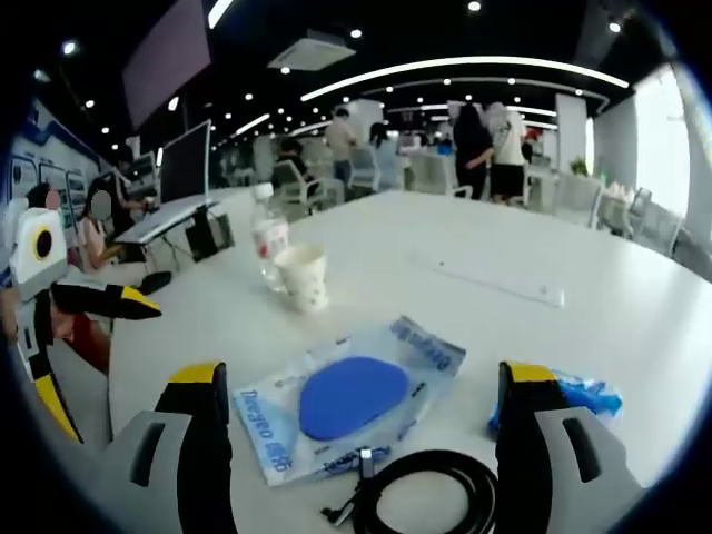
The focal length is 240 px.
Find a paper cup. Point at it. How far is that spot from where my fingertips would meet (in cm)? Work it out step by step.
Where the fingertips would meet: pixel (380, 358), depth ≈ 12.8 cm
Paper cup: pixel (307, 286), depth ≈ 29.9 cm
Forward = object depth − fingertip depth = 29.9 − 12.8 = 17.1 cm
Right of the fingertips ≈ -8.0 cm
Down from the fingertips ≈ -2.4 cm
Total distance = √(forward² + right² + down²) = √(17.1² + (-8.0)² + (-2.4)²) = 19.0 cm
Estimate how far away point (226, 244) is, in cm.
173.2
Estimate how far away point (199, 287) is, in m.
0.406
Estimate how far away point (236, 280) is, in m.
0.422
